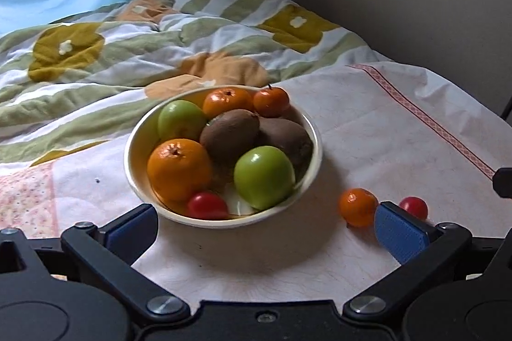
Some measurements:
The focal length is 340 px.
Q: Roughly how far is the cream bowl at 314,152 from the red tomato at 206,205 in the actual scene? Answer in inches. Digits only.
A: 4.6
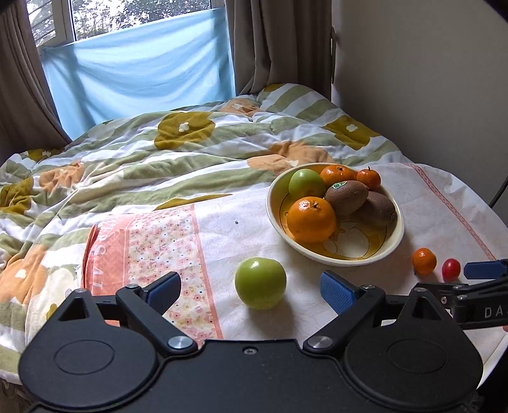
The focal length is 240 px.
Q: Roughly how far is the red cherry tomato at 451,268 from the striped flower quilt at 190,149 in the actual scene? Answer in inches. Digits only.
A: 32.7
